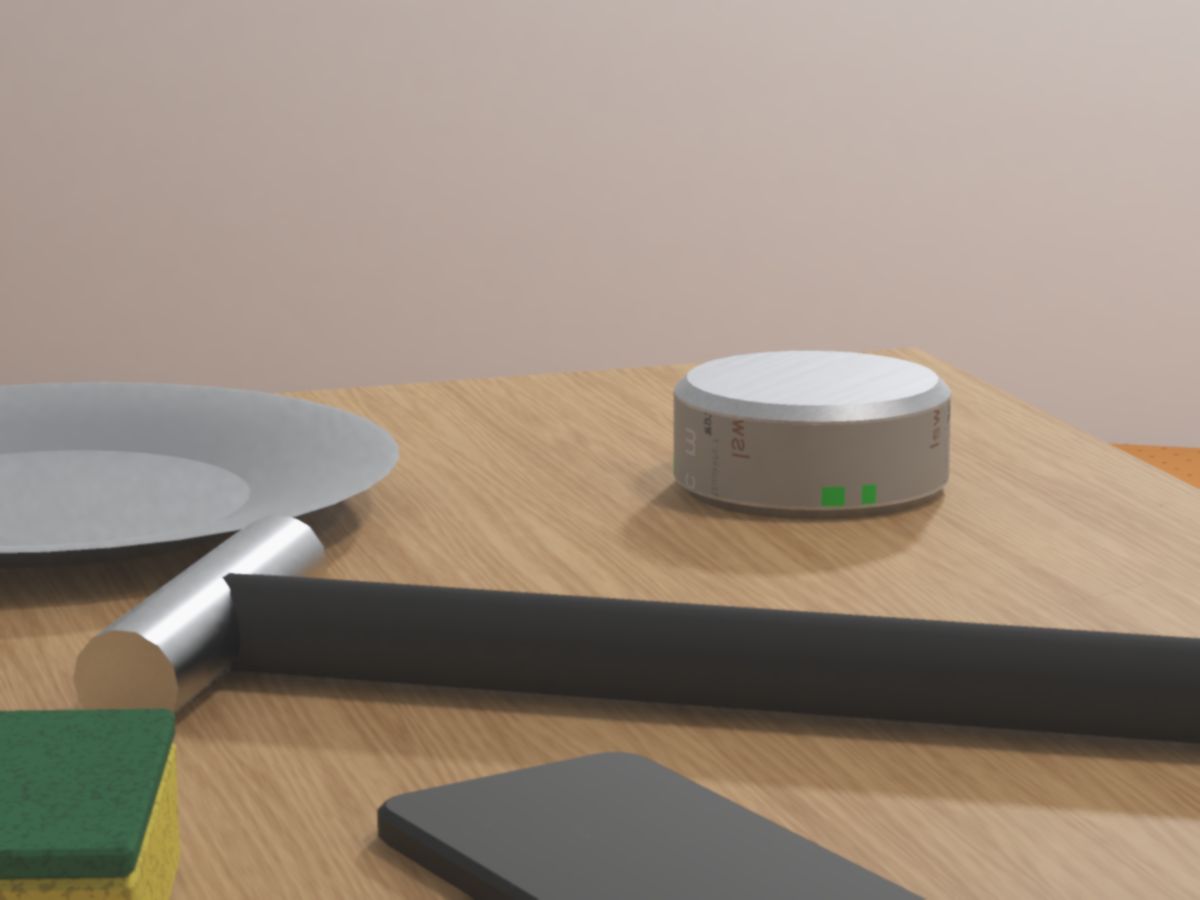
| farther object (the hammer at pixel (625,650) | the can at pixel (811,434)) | The can |
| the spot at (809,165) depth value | 403.3cm |
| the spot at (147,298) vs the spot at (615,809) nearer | The spot at (615,809) |
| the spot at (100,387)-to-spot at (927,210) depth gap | 290.7cm |
